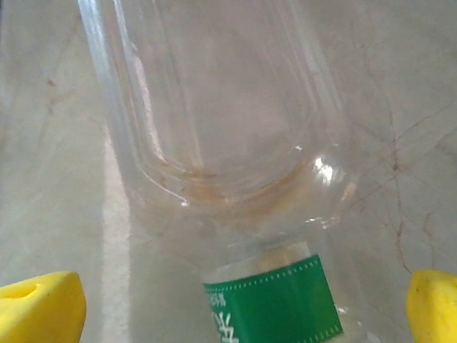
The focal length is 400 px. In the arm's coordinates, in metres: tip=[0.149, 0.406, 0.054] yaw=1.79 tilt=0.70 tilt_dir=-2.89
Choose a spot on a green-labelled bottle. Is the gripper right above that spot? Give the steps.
Green-labelled bottle: at (273, 309)
Going straight down, the gripper lands at: (244, 292)
Gap right in the image ~ 0.007 m
Gap up in the image ~ -0.004 m
Image right, in the arm's axes = (cos(yaw), sin(yaw)) = (cos(1.79), sin(1.79)) = (-0.217, 0.976)
Image up, in the arm's axes = (-sin(yaw), cos(yaw)) = (-0.976, -0.217)
Move = gap right * image right + gap up * image up = 0.007 * (-0.217, 0.976) + (-0.004) * (-0.976, -0.217) = (0.002, 0.008) m
New position = tip + move = (0.149, 0.406) + (0.002, 0.008) = (0.151, 0.414) m
Length of the move = sqrt(0.002**2 + 0.008**2) = 0.008 m
Lined up (within 0.02 m)? 0.008 < 0.02, so yes
